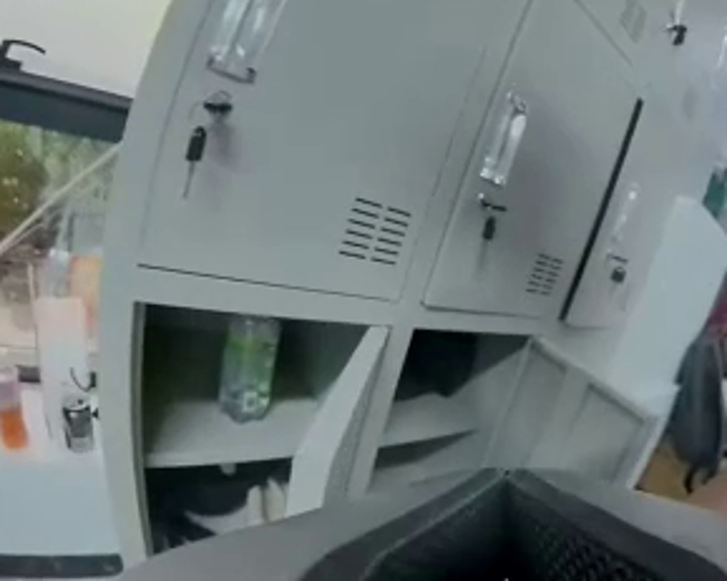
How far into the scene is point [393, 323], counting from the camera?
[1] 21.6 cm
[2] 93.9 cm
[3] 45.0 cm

[3]

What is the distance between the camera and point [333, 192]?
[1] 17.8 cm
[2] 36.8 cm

[2]

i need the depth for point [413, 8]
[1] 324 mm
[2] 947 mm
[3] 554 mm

[1]

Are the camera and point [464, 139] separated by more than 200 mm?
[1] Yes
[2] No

[1]

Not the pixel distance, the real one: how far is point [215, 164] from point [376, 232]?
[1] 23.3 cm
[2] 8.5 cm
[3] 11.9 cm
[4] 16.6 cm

[4]

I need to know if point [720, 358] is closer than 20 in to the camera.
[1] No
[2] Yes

[1]

